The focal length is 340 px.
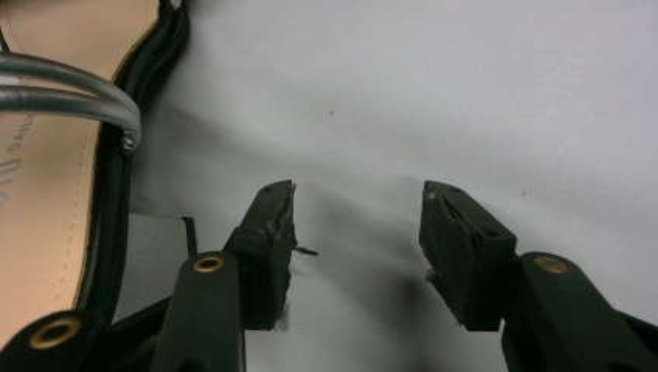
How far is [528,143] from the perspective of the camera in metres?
0.127

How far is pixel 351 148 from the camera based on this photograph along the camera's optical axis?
0.133 meters

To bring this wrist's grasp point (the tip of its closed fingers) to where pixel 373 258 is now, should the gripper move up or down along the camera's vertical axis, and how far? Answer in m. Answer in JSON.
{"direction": "down", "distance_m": 0.019}

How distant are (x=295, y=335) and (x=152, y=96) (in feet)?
0.394

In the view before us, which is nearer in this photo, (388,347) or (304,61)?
(388,347)

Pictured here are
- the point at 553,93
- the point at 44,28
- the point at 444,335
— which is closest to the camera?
the point at 444,335

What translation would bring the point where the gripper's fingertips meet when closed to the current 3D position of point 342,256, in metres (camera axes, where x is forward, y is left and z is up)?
(0.007, 0.004, -0.019)

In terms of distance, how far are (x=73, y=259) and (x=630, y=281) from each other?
16.0 centimetres

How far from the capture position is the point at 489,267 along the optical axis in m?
0.069

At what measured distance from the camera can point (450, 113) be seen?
5.27 inches

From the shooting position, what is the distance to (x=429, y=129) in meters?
0.133

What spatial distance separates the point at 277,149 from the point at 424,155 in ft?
0.190

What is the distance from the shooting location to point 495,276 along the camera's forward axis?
0.069m

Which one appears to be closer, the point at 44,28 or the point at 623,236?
the point at 623,236

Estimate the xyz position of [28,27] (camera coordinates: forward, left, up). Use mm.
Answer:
(156, 139, 74)

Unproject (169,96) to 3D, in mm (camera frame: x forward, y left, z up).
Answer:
(151, 71, 40)

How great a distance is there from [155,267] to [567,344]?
0.332 feet

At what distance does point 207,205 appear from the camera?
0.131m

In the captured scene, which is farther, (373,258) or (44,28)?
(44,28)

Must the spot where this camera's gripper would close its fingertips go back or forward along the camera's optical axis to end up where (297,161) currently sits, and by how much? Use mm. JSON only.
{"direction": "forward", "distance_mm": 21}

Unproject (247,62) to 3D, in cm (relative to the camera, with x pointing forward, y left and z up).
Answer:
(15.3, 3.7, 5.6)

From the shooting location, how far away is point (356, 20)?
0.508 ft

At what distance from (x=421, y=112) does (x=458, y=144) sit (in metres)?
0.020

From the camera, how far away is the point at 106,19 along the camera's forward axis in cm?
14.7

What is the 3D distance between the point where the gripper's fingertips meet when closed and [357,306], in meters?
0.034

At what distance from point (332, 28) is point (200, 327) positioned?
14.1 centimetres

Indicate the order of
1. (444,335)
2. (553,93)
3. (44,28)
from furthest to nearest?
(44,28)
(553,93)
(444,335)
